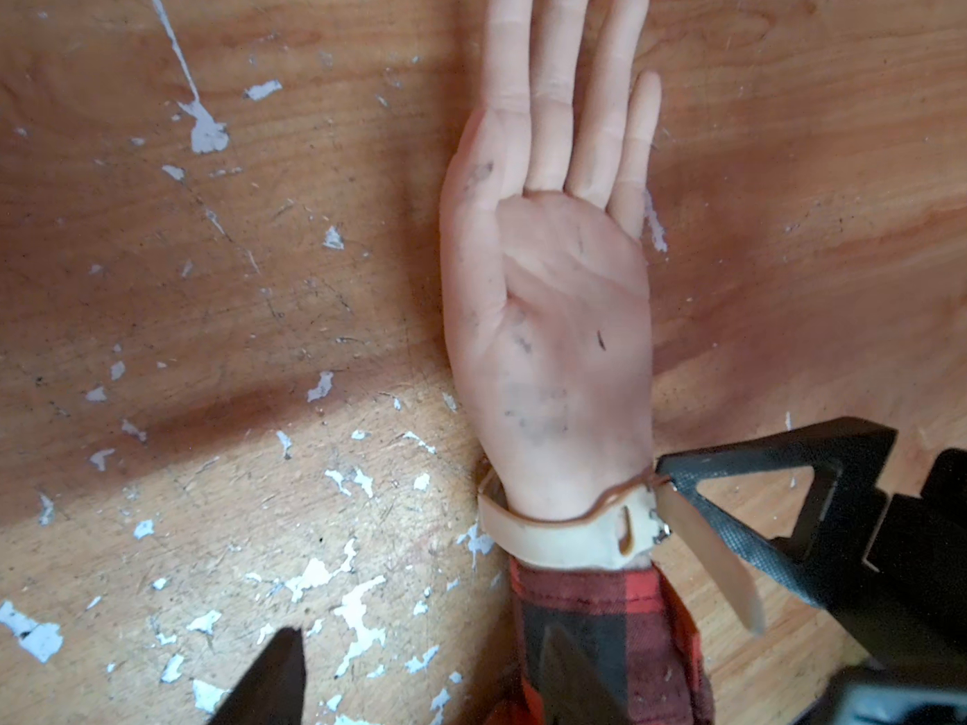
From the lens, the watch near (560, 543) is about 158 mm away.
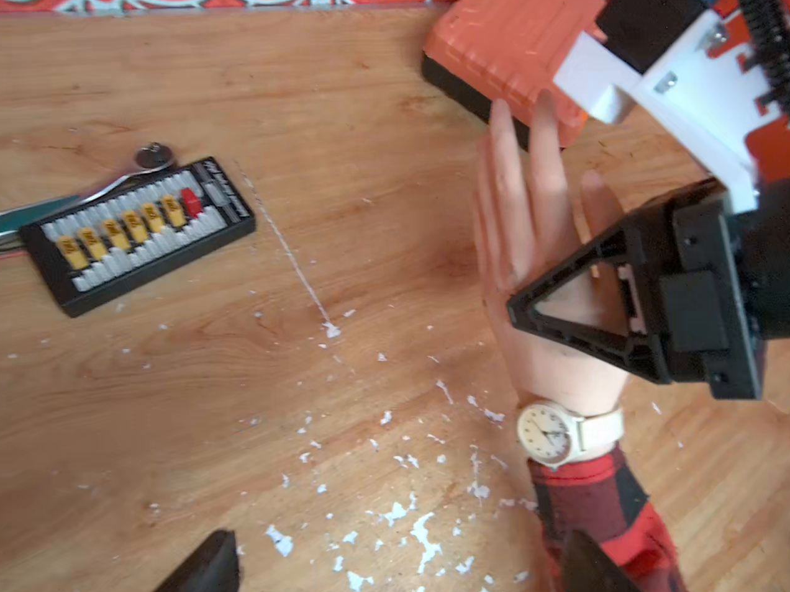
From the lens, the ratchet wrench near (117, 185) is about 324 mm away.
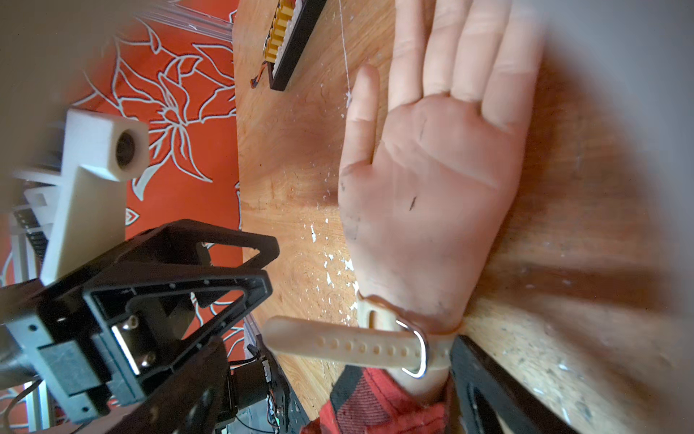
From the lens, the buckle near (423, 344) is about 105 mm away.
